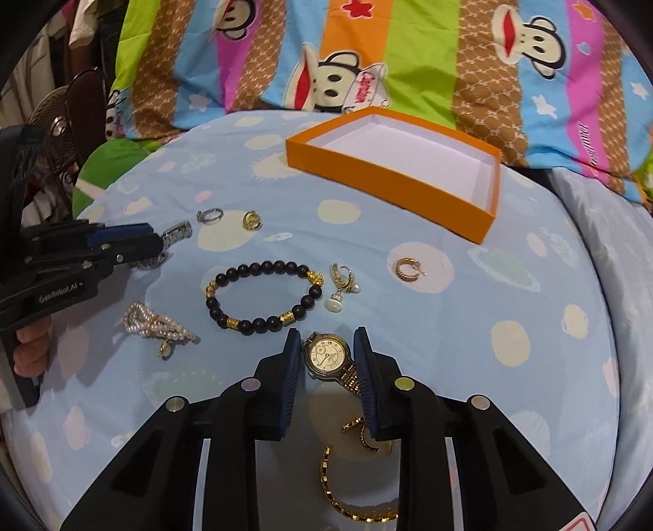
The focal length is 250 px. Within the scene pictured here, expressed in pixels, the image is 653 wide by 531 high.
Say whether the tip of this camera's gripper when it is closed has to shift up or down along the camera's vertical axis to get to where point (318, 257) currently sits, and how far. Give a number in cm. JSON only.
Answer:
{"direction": "up", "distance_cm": 4.8}

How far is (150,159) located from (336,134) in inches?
11.55

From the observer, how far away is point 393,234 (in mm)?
186

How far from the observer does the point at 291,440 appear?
0.330 feet

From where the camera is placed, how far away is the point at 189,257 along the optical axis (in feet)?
0.566

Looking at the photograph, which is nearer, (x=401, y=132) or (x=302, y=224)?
(x=302, y=224)

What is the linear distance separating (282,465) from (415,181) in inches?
8.01

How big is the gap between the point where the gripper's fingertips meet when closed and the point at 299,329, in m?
0.020

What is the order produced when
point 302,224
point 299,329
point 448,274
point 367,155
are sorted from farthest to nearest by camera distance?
1. point 367,155
2. point 302,224
3. point 448,274
4. point 299,329

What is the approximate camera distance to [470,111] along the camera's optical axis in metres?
0.337

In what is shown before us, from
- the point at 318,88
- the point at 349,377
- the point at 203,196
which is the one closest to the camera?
the point at 349,377

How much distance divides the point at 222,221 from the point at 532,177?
1.548ft

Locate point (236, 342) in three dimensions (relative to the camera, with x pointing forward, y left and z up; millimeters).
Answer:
(132, 52, -38)

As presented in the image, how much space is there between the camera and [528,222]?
209mm

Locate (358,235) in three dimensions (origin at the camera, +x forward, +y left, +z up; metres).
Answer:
(0.185, -0.022, 0.028)

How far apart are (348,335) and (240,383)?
0.072 m

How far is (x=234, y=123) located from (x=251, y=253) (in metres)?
0.326

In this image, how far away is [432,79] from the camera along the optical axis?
34.1 cm

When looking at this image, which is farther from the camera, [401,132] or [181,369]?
[401,132]

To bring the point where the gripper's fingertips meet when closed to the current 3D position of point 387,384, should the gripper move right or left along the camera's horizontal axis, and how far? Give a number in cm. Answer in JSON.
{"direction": "right", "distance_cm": 1.9}

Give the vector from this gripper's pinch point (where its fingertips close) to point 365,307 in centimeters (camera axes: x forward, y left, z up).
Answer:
(1.9, -2.1, 1.7)

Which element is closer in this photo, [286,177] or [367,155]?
[286,177]

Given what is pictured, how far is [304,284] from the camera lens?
0.518 ft

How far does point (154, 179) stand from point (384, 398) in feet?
1.131

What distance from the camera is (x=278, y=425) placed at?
6.5 centimetres

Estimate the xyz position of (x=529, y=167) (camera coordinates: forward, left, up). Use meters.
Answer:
(0.298, -0.342, 0.181)

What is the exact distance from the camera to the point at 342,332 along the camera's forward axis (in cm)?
13.8
